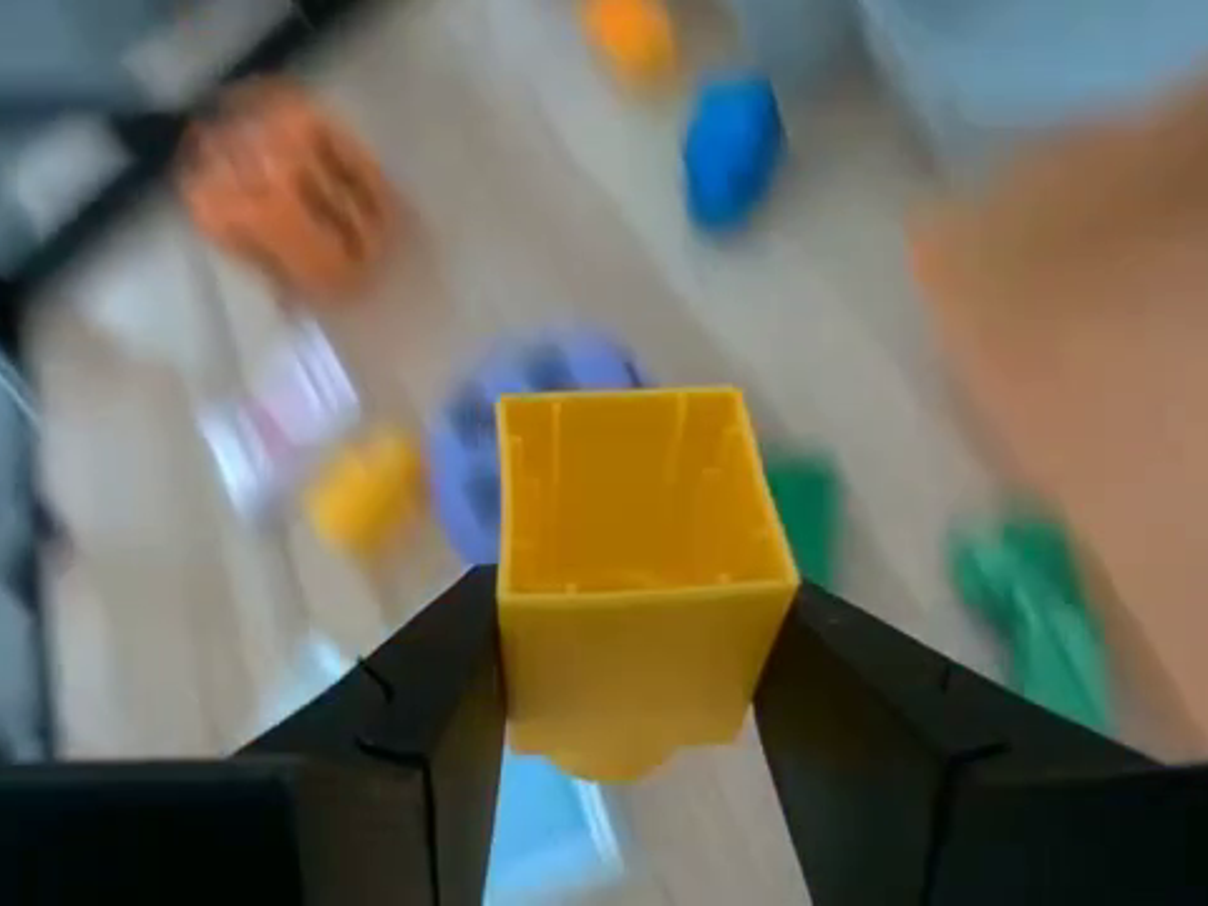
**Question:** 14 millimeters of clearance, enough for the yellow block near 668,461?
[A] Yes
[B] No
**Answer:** [B] No

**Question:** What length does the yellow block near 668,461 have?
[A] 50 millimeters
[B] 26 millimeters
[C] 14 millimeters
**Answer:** [A] 50 millimeters

